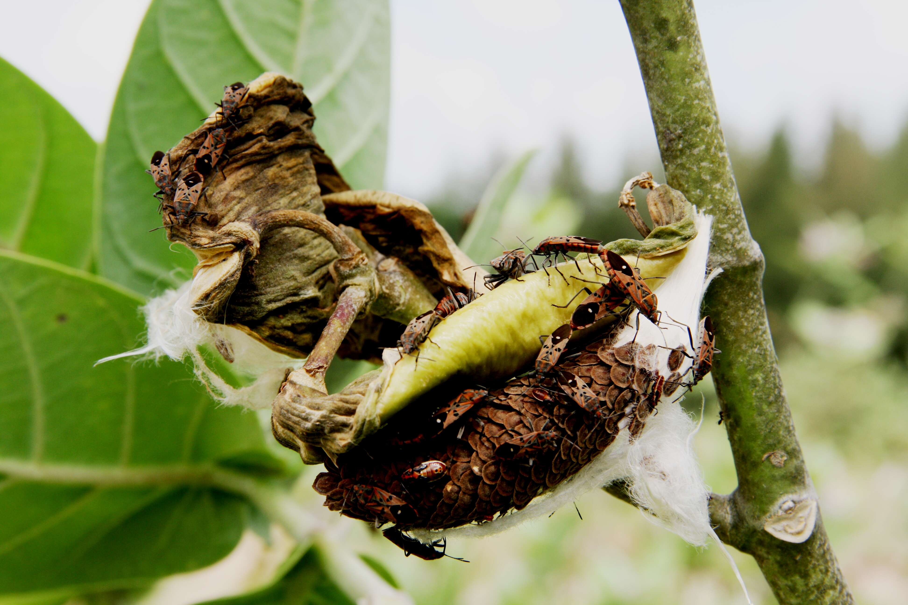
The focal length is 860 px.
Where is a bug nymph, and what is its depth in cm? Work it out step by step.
Location: (418, 545)
Endpoints: (381, 533), (469, 561)
Apparent size = √((469 - 381)² + (561 - 533)²) = 92 px
Physical size ≈ 1.3 cm
Distance from the camera = focal length · physical size / apparent size = 860 · 1.3 / 92 = 12.2 cm
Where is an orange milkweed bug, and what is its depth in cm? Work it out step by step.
Location: (630, 284)
Endpoints: (603, 250), (656, 321)
Apparent size = √((656 - 603)² + (321 - 250)²) = 89 px
Physical size ≈ 1.2 cm
Distance from the camera = focal length · physical size / apparent size = 860 · 1.2 / 89 = 11.6 cm
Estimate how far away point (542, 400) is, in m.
0.110
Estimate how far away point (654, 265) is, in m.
0.119
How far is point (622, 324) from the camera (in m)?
0.118
